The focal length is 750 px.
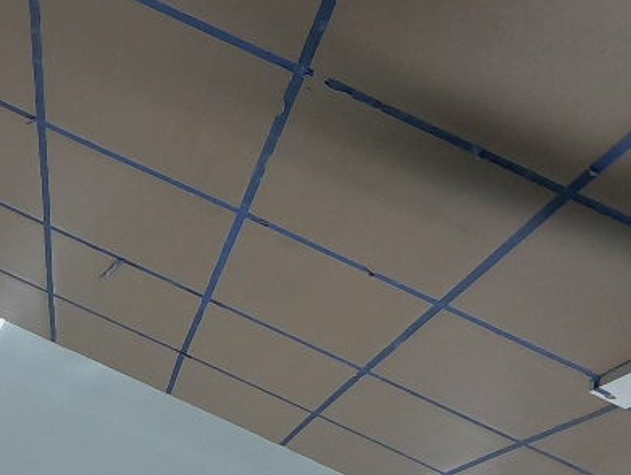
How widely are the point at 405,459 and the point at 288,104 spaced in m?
0.813

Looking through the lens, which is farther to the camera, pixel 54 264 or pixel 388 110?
pixel 54 264

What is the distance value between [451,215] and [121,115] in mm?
334

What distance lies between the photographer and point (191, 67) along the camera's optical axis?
0.647m

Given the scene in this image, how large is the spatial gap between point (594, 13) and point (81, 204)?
25.09 inches

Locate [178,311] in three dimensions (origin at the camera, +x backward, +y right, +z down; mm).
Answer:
(-1082, -200, 107)

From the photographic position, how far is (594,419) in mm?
938

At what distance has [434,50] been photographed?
55.5 cm

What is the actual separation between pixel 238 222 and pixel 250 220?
1.9cm

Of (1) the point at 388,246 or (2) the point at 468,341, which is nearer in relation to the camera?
(1) the point at 388,246

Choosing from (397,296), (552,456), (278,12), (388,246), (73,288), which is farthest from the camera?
(73,288)

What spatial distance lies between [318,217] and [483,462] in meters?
0.596

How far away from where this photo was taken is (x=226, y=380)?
4.118 feet

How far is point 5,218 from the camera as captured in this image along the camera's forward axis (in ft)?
3.349

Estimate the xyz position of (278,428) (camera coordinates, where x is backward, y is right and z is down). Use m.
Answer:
(-1.370, -0.068, 0.350)

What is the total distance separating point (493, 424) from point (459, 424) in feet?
0.178

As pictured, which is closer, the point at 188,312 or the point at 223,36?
the point at 223,36

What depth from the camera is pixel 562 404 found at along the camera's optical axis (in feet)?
3.079

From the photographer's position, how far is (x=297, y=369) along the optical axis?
43.80 inches

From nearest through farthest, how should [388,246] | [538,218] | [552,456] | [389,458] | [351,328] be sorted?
1. [538,218]
2. [388,246]
3. [351,328]
4. [552,456]
5. [389,458]

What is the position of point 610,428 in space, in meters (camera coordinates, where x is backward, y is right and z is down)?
(-0.948, 0.359, 0.234)

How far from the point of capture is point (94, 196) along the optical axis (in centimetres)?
88.9

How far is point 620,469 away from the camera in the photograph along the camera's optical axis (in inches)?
40.49
